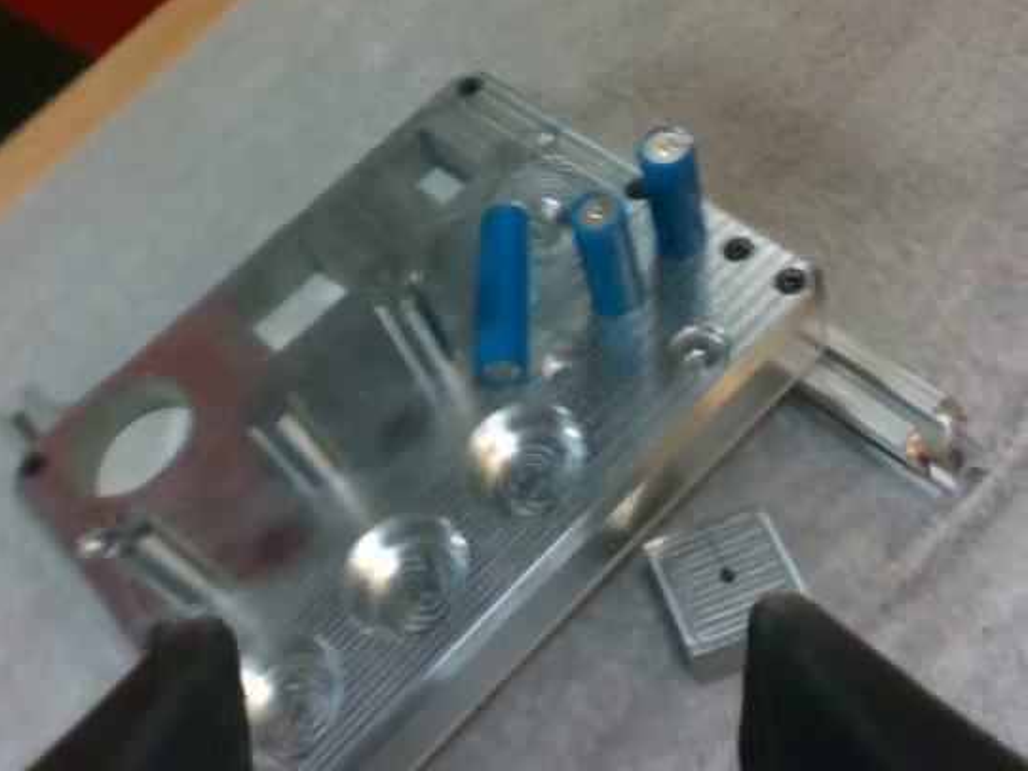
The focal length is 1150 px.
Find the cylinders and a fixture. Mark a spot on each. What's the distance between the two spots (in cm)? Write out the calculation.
Cylinders: at (500, 293), depth ≈ 39.0 cm
Fixture: at (289, 432), depth ≈ 36.1 cm
Difference in the image plane ≈ 8.1 cm
Depth difference = 39.0 - 36.1 = 2.9 cm
Distance = √(difference in the image plane² + depth difference²) = √(8.1² + 2.9²) = 8.6 cm
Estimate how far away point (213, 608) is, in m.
0.375
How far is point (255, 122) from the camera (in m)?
0.588
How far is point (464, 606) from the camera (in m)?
0.352
